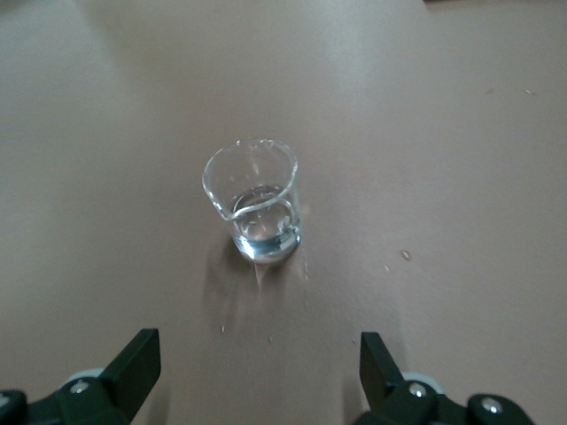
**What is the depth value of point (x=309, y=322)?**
~18.3 centimetres

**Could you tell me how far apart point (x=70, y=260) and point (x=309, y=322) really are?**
~16.1 centimetres

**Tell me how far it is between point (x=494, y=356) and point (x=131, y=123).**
~30.8 centimetres

